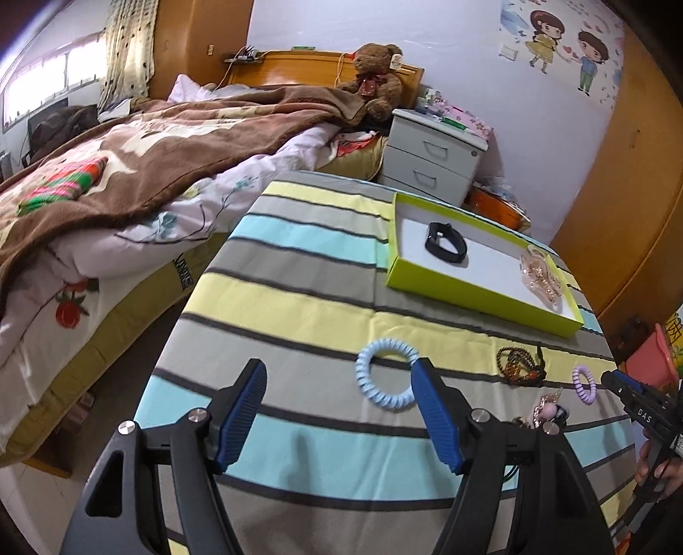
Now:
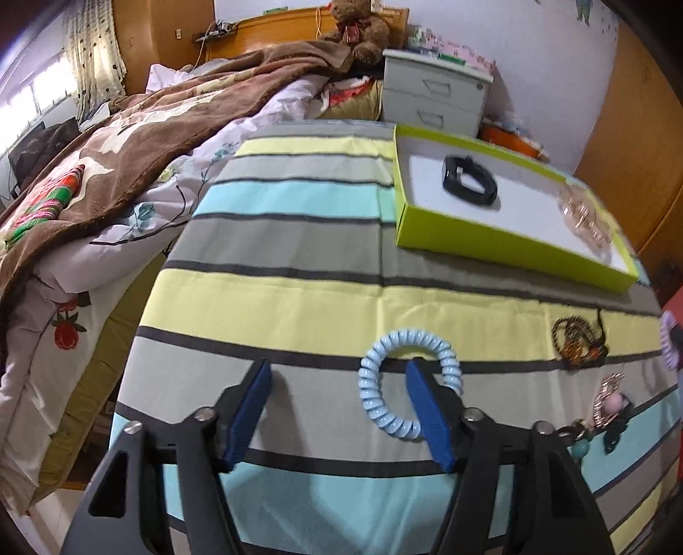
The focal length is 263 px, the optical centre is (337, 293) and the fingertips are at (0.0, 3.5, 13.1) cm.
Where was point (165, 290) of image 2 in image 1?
[210, 289]
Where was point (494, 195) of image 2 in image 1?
[464, 255]
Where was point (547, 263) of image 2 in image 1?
[501, 308]
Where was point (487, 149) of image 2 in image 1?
[466, 218]
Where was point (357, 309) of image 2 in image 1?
[355, 323]
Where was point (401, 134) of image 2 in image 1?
[399, 200]
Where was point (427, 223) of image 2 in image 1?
[410, 272]
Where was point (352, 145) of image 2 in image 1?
[359, 203]
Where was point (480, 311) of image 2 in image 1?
[441, 335]
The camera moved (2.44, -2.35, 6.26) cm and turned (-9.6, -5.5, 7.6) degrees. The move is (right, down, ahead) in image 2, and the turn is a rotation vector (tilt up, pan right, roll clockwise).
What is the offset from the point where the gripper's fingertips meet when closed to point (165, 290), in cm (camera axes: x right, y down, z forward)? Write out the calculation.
Same point in image 1: (210, 289)
Lens distortion: too large to triangulate
Depth by eye ≈ 14.9 cm
Right of the camera ≈ -11.5 cm
Down from the camera ≈ -0.2 cm
Offset = (right, down, depth) - fingertips = (-11.5, -0.2, 14.9) - (0.0, 3.5, 13.1) = (-11.5, -3.7, 1.8) cm
Between the fingers? no
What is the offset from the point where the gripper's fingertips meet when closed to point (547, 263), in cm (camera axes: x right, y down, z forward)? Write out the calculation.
Same point in image 1: (501, 308)
Lens distortion: too large to triangulate
Depth by eye ≈ 14.9 cm
Right of the camera ≈ 15.7 cm
Down from the camera ≈ -2.3 cm
Offset = (right, down, depth) - fingertips = (15.7, -2.3, 14.9) - (0.0, 3.5, 13.1) = (15.7, -5.8, 1.8) cm
Between the fingers? no
